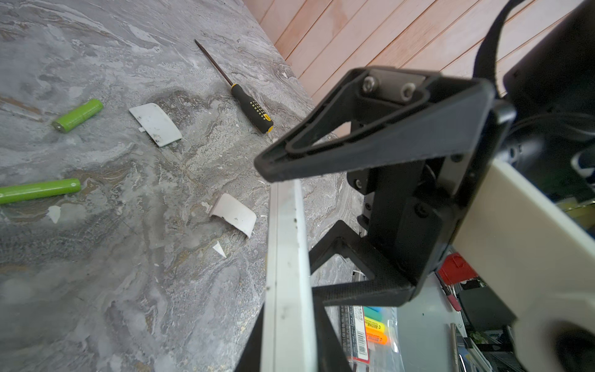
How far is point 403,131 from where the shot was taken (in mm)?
71

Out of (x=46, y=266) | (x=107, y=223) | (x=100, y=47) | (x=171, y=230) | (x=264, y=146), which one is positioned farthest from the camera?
(x=264, y=146)

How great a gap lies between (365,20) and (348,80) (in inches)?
24.75

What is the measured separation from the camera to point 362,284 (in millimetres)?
124

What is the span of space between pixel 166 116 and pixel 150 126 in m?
0.025

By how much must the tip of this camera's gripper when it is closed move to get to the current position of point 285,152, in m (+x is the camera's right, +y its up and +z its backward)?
(-0.001, 0.065, 0.012)

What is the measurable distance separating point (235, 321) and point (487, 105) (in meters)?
0.241

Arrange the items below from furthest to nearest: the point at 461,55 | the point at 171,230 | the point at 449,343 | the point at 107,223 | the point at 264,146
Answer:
the point at 449,343 → the point at 461,55 → the point at 264,146 → the point at 171,230 → the point at 107,223

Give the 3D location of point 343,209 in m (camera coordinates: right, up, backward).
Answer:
(0.120, -0.038, -0.477)

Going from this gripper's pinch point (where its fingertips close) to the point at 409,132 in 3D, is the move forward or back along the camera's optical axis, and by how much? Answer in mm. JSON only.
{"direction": "back", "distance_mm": 23}

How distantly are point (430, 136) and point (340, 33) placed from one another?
674 mm

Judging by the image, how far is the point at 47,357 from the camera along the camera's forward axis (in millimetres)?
127

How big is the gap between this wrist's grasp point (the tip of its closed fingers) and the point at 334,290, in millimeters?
38

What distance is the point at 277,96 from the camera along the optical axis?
0.488 metres

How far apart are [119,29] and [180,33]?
9.9 cm

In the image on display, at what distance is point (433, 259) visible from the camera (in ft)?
0.384

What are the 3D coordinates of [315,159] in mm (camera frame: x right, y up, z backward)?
(8, 11, -74)

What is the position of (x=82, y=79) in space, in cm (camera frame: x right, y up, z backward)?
(-20.9, 10.5, -20.8)

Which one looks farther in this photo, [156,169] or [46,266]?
[156,169]

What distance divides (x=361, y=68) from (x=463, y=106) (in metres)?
0.050

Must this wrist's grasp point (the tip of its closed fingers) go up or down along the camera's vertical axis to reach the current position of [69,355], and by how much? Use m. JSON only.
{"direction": "down", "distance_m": 0.047}

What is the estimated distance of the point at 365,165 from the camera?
7.5 cm

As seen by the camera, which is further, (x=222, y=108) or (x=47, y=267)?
(x=222, y=108)

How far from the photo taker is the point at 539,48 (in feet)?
0.371

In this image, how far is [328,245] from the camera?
149 mm

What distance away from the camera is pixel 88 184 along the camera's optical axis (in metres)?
0.177

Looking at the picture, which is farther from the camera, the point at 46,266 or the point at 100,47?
the point at 100,47
